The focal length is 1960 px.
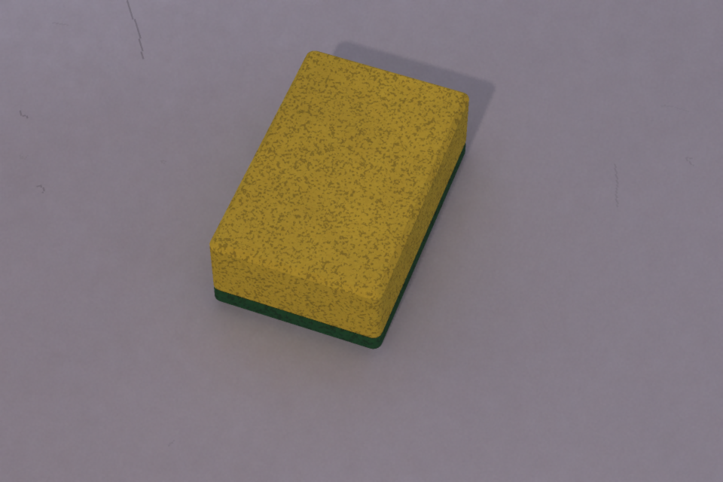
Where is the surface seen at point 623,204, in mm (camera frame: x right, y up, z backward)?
(96, 13, -715)

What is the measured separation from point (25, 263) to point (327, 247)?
115mm

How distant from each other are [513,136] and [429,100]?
0.157ft

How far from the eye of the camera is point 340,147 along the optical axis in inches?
27.07

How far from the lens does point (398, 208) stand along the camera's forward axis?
2.204 feet

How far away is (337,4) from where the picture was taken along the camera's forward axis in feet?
2.534

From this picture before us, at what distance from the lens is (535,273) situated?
27.43 inches

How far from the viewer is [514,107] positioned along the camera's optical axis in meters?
0.742

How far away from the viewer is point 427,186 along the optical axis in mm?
679

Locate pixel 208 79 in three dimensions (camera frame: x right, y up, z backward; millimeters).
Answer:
(-59, 62, -749)

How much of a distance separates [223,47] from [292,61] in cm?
2.8

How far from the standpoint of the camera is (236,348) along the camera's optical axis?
67.8 cm

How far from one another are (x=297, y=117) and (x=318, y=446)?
0.394 ft

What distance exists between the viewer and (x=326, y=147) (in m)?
0.687

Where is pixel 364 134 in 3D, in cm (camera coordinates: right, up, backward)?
(0.1, 3.8, -69.1)

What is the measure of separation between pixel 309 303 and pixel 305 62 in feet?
0.316

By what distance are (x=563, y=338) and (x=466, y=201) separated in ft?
0.222

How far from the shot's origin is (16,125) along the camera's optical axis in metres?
0.736
